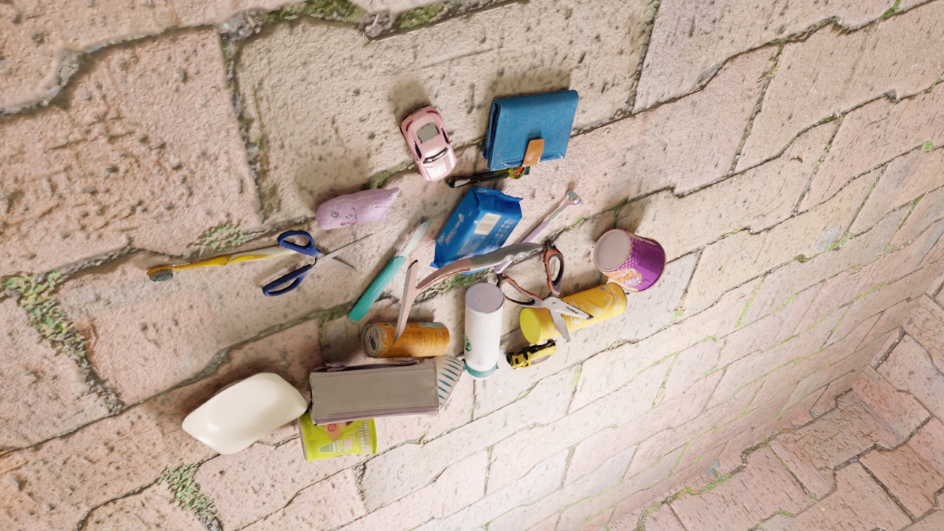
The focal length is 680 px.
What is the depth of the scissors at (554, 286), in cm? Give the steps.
Edge pixels: (543, 246), (592, 318)
Actual size parallel to the image plane: about 15.6 cm
Apparent size = sqrt((592 - 543)^2 + (318 - 246)^2) = 87 px
Distance = focal length * actual size / apparent size = 680 * 15.6 / 87 = 121.9 cm
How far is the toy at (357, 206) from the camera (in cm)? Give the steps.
Edge pixels: (315, 214), (396, 197)
Actual size parallel to the image plane: about 10.8 cm
Apparent size = sqrt((396 - 315)^2 + (214 - 197)^2) = 83 px
Distance = focal length * actual size / apparent size = 680 * 10.8 / 83 = 88.5 cm
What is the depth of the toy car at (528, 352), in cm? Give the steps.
Edge pixels: (508, 362), (556, 346)
Actual size parallel to the image plane: about 10.2 cm
Apparent size = sqrt((556 - 508)^2 + (362 - 346)^2) = 51 px
Distance = focal length * actual size / apparent size = 680 * 10.2 / 51 = 136.0 cm
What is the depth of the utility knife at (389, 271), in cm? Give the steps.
Edge pixels: (429, 220), (350, 321)
Actual size parallel to the image plane: about 19.3 cm
Apparent size = sqrt((429 - 350)^2 + (321 - 220)^2) = 128 px
Distance = focal length * actual size / apparent size = 680 * 19.3 / 128 = 102.5 cm
